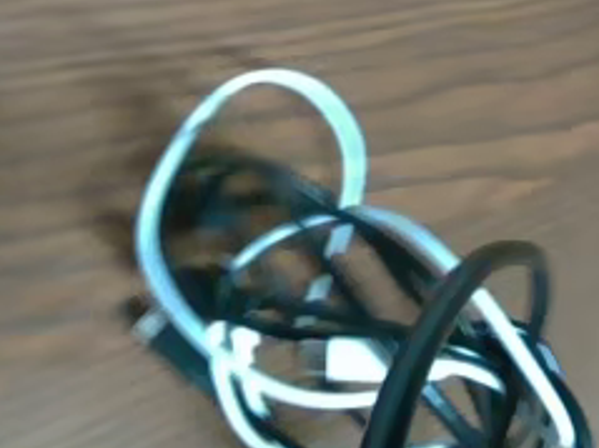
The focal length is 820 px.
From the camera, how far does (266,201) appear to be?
284 millimetres

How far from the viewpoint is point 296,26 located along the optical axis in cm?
31.1

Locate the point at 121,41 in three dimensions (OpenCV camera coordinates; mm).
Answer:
(-59, -61, 274)

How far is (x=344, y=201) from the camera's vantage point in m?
0.299

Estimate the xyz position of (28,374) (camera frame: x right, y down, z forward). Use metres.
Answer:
(-0.076, 0.042, 0.233)

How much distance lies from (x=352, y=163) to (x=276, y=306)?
2.78 inches

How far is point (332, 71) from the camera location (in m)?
0.314

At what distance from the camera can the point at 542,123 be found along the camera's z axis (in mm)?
365

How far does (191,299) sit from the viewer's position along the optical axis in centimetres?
26.0

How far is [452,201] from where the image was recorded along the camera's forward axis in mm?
327

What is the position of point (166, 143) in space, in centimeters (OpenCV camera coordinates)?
(-4.4, -2.6, 27.2)

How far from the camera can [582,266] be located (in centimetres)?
35.5

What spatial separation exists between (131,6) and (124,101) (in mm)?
36

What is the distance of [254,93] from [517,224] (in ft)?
0.417

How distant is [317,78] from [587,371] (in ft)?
0.551

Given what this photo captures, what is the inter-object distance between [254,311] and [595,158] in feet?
0.651

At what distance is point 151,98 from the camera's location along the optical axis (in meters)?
0.274
